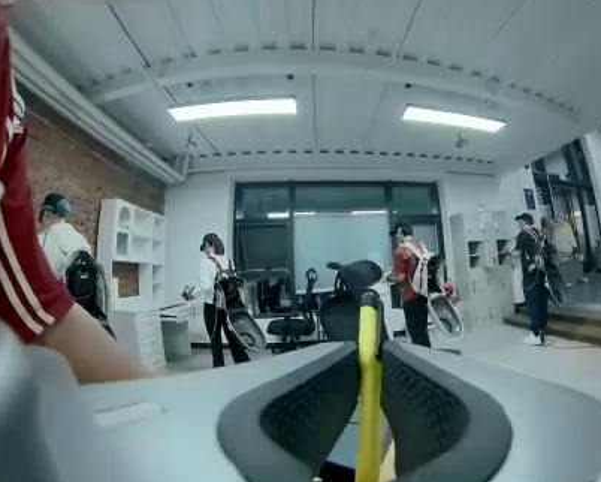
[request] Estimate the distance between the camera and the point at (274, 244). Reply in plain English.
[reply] The range from the camera to the point at (274, 244) is 3.73 m.
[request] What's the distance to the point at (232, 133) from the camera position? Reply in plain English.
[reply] Seen from the camera, the point at (232, 133) lies at a depth of 2.91 m.
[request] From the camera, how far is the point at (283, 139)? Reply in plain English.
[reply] The picture puts the point at (283, 139) at a depth of 3.05 m.
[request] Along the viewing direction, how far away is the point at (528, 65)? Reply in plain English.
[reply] Relative to the camera, the point at (528, 65) sits at a depth of 1.01 m.
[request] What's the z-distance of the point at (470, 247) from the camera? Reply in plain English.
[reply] The camera is separated from the point at (470, 247) by 2.67 m.
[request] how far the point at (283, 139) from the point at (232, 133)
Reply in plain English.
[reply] From the point at (283, 139) to the point at (232, 133) it is 0.68 m.
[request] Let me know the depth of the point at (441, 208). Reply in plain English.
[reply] From where the picture was taken, the point at (441, 208) is about 3.27 m away.
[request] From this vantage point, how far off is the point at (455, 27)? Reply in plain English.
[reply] The point at (455, 27) appears at a camera distance of 1.02 m.
